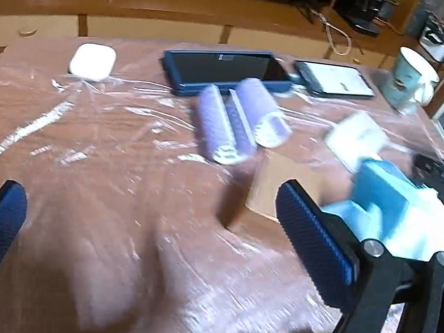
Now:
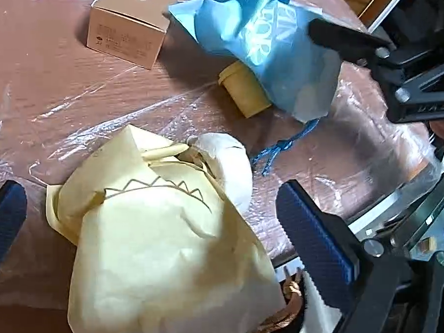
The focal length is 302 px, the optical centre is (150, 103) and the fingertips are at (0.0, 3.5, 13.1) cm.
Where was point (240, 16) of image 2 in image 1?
[381, 225]
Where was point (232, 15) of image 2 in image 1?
[373, 223]
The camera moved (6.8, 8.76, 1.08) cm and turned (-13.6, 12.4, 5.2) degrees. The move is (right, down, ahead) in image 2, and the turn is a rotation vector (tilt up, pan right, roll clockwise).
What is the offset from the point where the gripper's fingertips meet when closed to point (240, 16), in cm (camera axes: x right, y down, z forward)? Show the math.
Same point in image 1: (381, 225)
Lens distortion: too large to triangulate
Depth by eye: about 18.6 cm
Right of the camera: about 5.9 cm
Down from the camera: about -5.7 cm
From the fingertips = (right, down, depth) - fingertips = (5.9, -5.7, 18.6) - (0.0, 3.5, 13.1) = (5.9, -9.2, 5.5) cm
Is that point where the fingertips would close? no
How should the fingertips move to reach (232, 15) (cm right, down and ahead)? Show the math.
Same point in image 1: (373, 223)
Lens distortion: too large to triangulate
Depth by eye: about 18.6 cm
Right of the camera: about 5.4 cm
Down from the camera: about -5.7 cm
From the fingertips = (right, down, depth) - fingertips = (5.4, -5.7, 18.6) - (0.0, 3.5, 13.1) = (5.4, -9.2, 5.5) cm
Is that point where the fingertips would close? no
